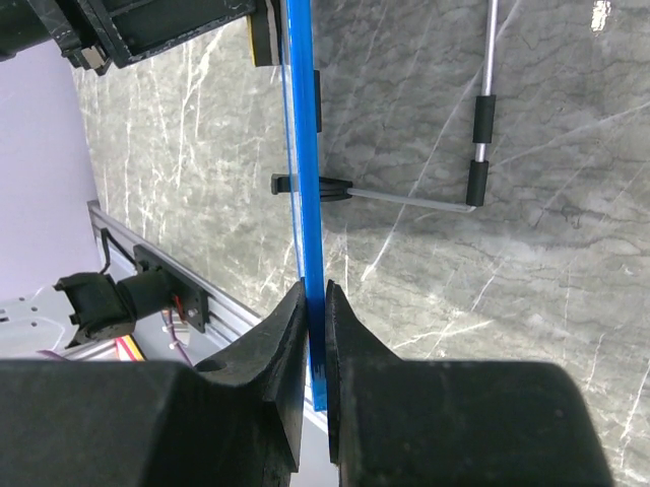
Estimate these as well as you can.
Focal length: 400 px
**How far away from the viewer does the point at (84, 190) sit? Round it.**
~74cm

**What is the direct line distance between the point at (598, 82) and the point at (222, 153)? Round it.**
~33cm

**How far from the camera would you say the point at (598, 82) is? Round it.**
~19cm

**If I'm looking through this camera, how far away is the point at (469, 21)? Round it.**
~22cm

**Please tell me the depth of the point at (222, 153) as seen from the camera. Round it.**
~41cm

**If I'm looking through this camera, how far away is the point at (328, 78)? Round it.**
~29cm

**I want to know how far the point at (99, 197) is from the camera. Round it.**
~71cm

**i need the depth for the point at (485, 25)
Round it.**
~21cm

